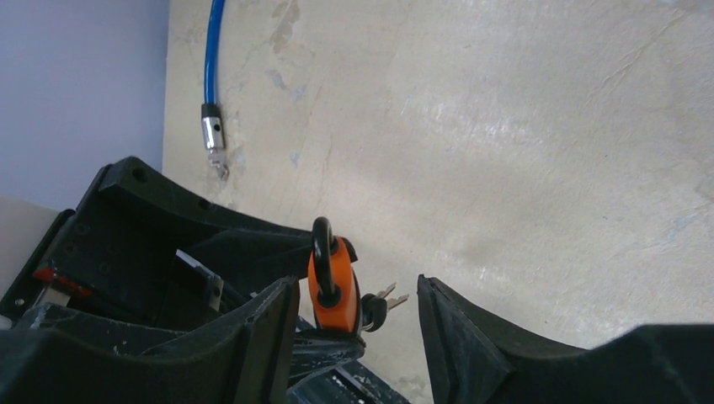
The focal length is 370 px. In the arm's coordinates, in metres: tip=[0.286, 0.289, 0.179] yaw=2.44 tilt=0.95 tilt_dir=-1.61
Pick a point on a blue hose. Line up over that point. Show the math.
Blue hose: pixel (211, 71)
Where the gripper would land: (502, 222)
Gap right in the image: about -0.388 m
Gap up in the image: about 0.167 m
Image right, in the arm's axes = (cos(yaw), sin(yaw)) = (cos(2.44), sin(2.44)) = (-0.764, 0.645)
Image up, in the arm's axes = (-sin(yaw), cos(yaw)) = (-0.645, -0.764)
Move = gap right * image right + gap up * image up = -0.388 * (-0.764, 0.645) + 0.167 * (-0.645, -0.764) = (0.189, -0.378) m
New position = tip + move = (0.286, 0.289) + (0.189, -0.378) = (0.475, -0.089) m
Length of the move = sqrt(0.189^2 + (-0.378)^2) = 0.423 m
Lined up before moving (within 0.02 m)? 0.423 >= 0.02, so no
